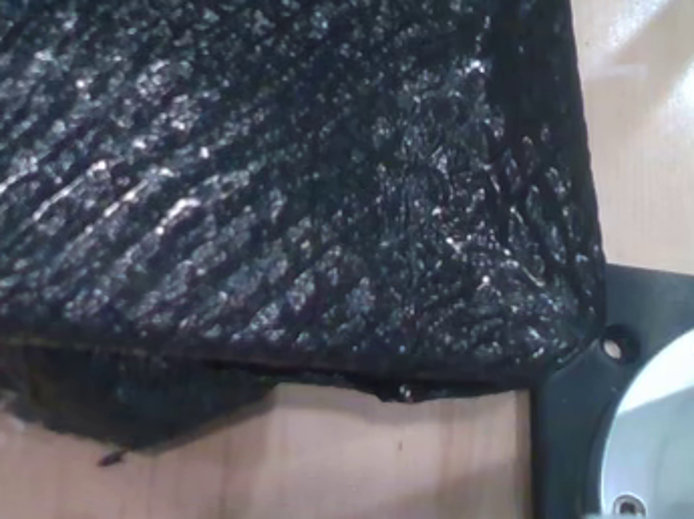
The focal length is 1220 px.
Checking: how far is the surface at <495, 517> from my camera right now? I'd say 13.2 in.
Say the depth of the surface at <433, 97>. Roughly 10.6 in.
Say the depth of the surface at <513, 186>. I'd say 10.4 in.
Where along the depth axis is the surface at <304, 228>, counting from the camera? Looks like 9.7 in.
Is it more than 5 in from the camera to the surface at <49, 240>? yep
